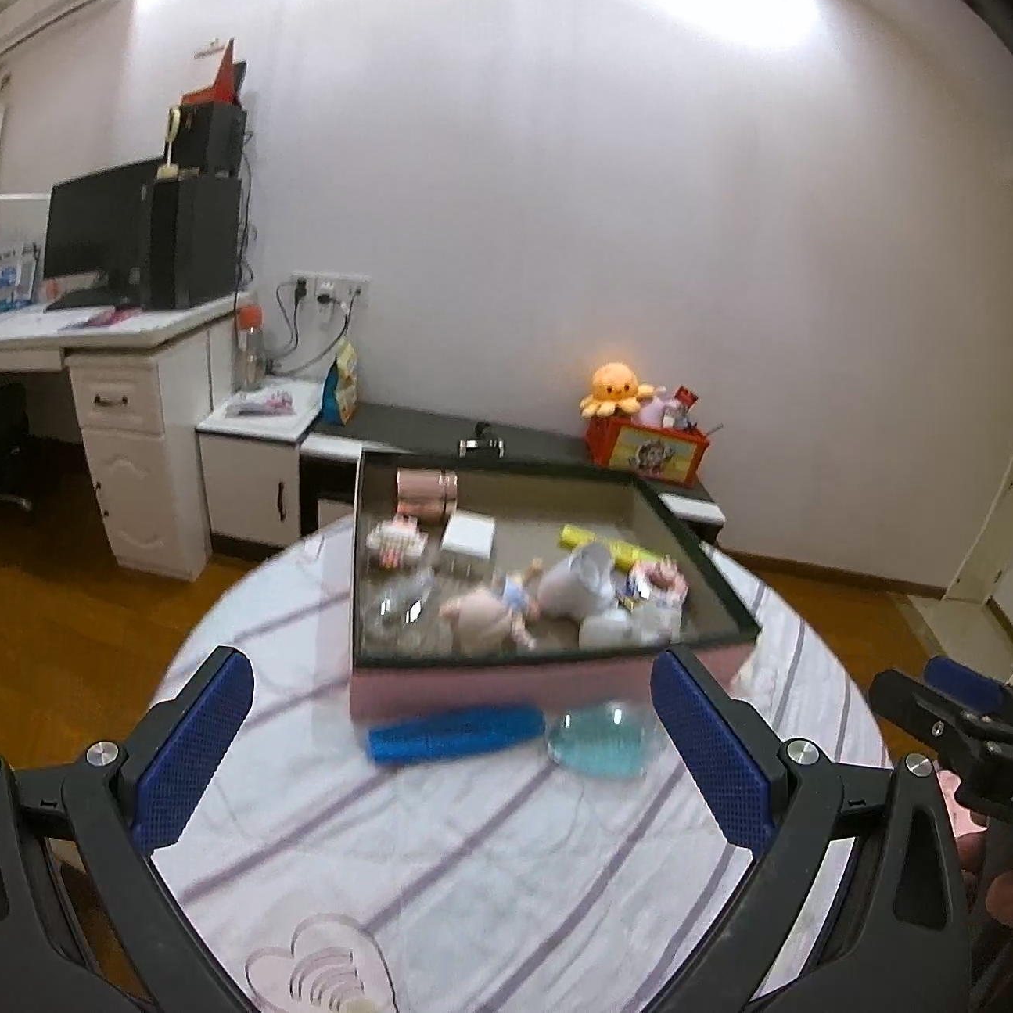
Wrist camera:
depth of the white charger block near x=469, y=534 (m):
0.38
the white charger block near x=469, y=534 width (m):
0.04
